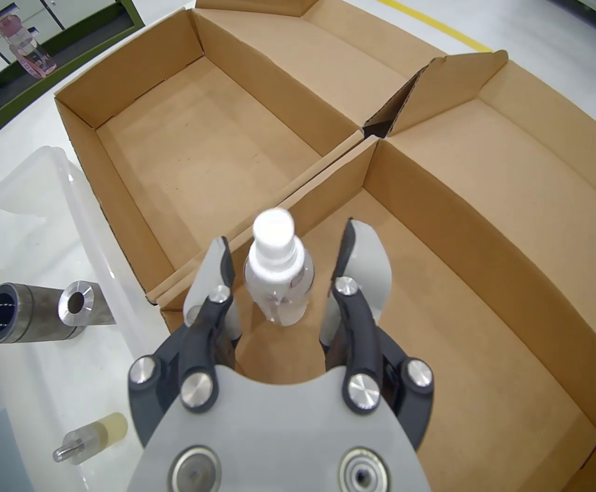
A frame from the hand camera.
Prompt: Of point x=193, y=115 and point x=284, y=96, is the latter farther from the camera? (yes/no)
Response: No.

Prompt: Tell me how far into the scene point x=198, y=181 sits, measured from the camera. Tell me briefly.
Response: The z-distance from the camera to point x=198, y=181 is 25.8cm.

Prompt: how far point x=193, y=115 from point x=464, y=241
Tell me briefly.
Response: The actual distance between point x=193, y=115 and point x=464, y=241 is close to 33.8cm.

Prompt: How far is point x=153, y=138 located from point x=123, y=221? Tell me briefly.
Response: Measured in 3D, the distance from point x=153, y=138 to point x=123, y=221 is 14.7cm.

